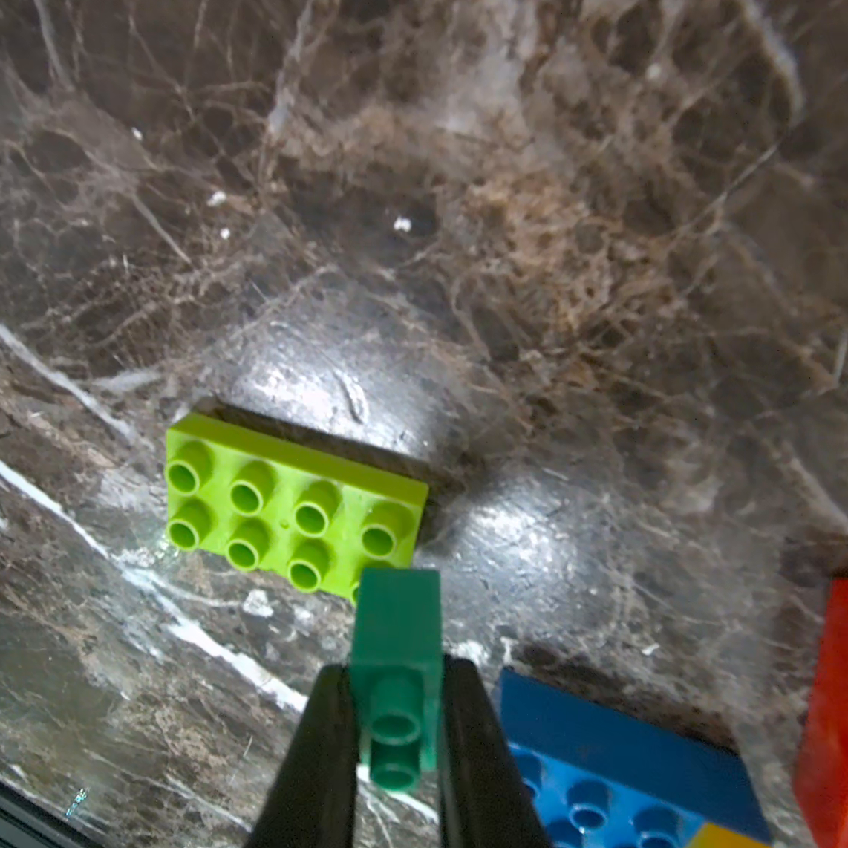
**Taking image rows numbered from the top, is the row of the blue brick @ (x=600, y=763) minus the row of the lime brick @ (x=298, y=512) negative or positive?
A. positive B. negative**
A.

**Which way do you tap the blue brick @ (x=600, y=763), left or right in this view, to open the gap between it and the lime brick @ (x=298, y=512)?
A. right B. left**
A.

